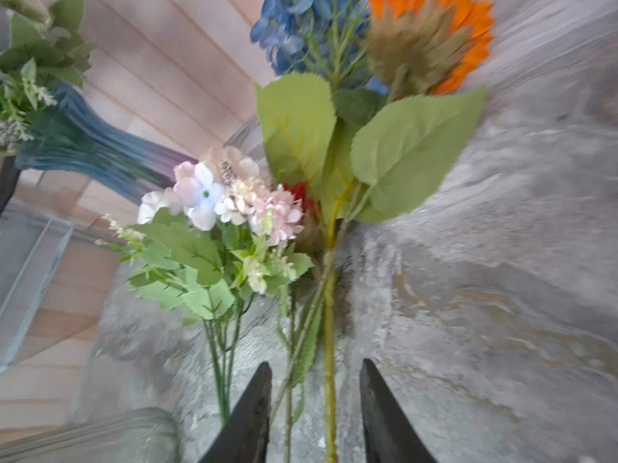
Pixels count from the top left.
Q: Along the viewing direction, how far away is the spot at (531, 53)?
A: 17.8 centimeters
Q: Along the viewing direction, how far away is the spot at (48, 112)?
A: 25.0 centimeters
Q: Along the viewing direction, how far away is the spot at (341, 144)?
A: 21.0 centimeters
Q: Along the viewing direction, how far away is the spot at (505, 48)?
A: 19.3 centimeters
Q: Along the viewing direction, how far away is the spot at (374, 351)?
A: 18.4 centimeters
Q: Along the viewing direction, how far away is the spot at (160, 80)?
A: 47.6 centimeters
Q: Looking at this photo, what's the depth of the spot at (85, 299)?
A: 75.7 centimeters
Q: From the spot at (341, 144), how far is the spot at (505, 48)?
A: 14.2 centimeters
